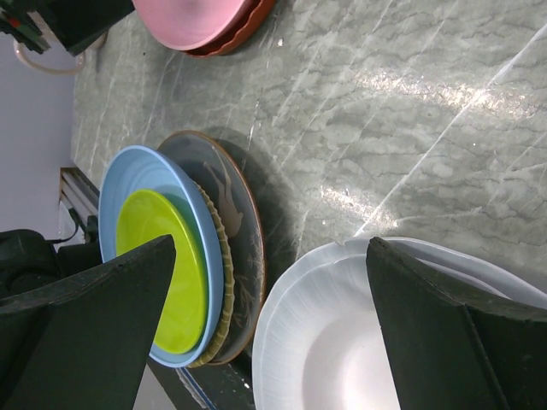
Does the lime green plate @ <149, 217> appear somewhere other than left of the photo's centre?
no
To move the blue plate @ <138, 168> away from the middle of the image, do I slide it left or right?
left
